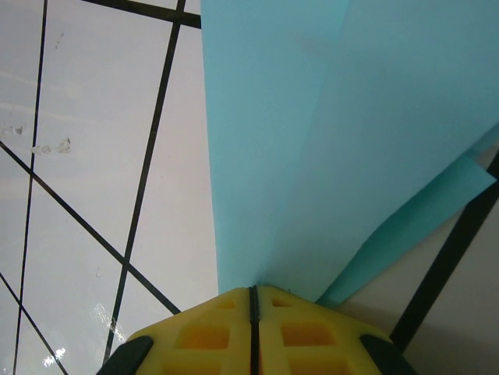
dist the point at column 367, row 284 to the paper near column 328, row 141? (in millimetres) 36
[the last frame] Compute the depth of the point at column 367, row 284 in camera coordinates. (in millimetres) 75
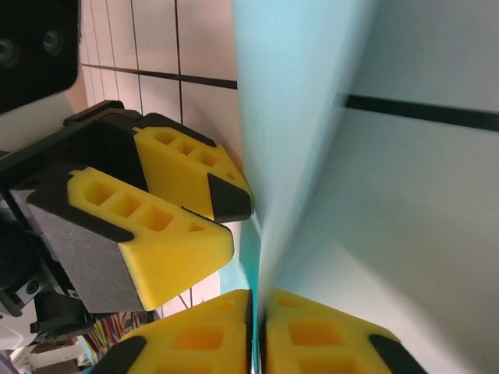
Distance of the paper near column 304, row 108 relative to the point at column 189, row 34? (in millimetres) 104
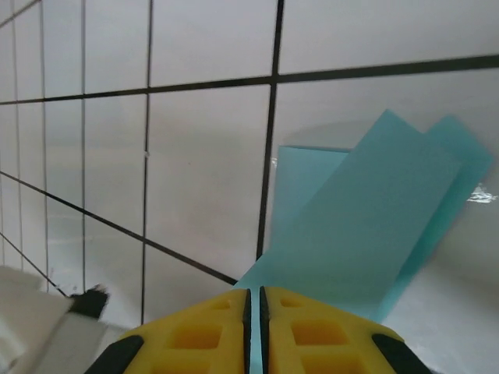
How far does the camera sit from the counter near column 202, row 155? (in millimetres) 168
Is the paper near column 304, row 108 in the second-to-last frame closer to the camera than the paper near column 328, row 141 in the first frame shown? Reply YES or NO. NO
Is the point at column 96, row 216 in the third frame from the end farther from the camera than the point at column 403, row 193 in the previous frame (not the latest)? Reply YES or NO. YES
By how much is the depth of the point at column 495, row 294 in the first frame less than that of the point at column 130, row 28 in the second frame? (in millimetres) 209
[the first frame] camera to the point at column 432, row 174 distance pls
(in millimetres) 61
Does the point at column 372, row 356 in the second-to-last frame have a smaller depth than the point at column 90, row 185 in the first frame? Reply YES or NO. YES
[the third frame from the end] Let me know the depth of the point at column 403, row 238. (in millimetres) 67
